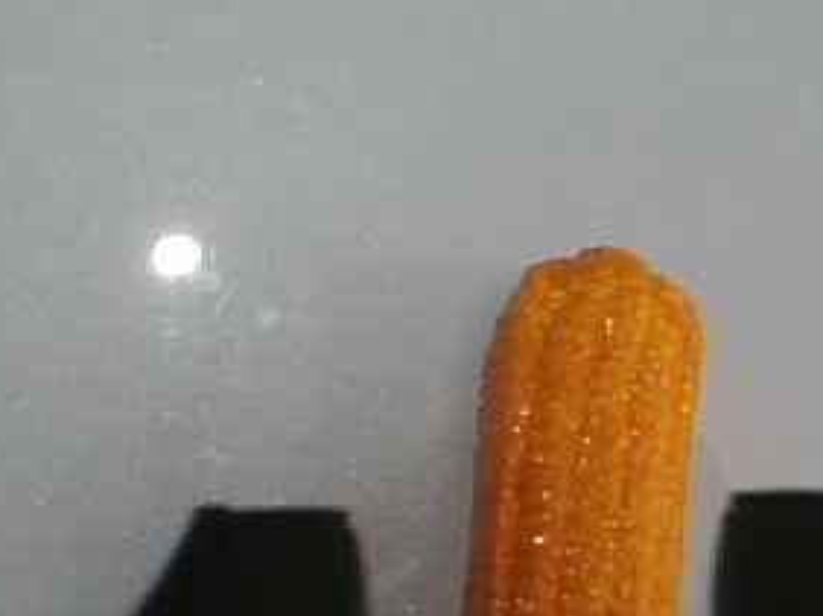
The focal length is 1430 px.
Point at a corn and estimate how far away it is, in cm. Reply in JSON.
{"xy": [593, 357], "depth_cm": 29.2}
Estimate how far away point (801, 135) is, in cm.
37.8
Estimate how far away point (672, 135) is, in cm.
37.5
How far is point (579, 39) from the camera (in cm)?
39.1
